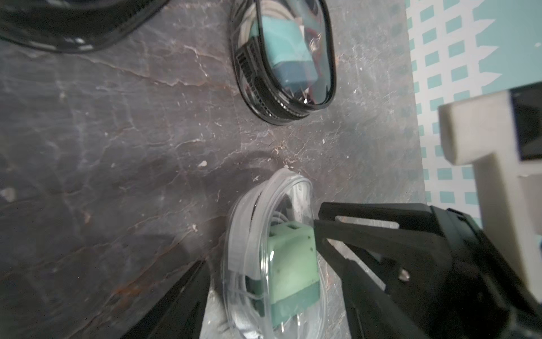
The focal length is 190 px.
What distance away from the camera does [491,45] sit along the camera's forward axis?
44.7cm

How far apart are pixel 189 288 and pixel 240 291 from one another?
0.128 ft

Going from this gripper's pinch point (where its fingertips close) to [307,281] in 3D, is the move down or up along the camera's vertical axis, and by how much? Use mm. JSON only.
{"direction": "down", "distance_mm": 18}

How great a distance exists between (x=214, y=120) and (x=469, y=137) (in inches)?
5.65

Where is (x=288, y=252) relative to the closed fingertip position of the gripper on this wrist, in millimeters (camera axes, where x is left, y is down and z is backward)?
(-9, -1, -17)

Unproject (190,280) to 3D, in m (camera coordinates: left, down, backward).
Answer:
(0.034, 0.045, -0.078)

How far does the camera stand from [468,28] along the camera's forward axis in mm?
474

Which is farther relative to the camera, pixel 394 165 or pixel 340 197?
pixel 394 165

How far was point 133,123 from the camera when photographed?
9.4cm

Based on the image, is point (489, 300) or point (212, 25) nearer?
point (489, 300)

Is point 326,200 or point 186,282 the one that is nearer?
point 186,282

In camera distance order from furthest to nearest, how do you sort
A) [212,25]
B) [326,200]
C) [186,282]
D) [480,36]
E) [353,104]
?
[480,36] > [353,104] > [326,200] > [212,25] > [186,282]

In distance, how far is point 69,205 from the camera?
3.07 inches

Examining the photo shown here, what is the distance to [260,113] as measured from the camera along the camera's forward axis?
0.142m

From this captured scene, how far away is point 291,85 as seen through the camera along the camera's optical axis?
0.417 feet

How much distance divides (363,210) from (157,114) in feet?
0.516

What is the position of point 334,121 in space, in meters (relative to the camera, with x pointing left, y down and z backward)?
(-0.073, -0.048, -0.225)

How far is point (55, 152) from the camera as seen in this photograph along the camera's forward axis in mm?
77

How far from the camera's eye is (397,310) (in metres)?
0.064

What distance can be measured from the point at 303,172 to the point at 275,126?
0.049 meters

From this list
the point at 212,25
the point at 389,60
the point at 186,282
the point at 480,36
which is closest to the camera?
the point at 186,282

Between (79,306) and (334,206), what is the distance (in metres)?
0.161

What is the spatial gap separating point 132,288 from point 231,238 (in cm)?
5.0

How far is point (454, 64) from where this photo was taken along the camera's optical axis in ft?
1.626

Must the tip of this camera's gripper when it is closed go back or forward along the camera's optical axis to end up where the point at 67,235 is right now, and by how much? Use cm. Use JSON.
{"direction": "back", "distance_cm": 1.8}

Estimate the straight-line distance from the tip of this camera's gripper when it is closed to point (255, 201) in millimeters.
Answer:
38

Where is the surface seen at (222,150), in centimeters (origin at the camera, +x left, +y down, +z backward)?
(3.4, -0.8, -12.5)
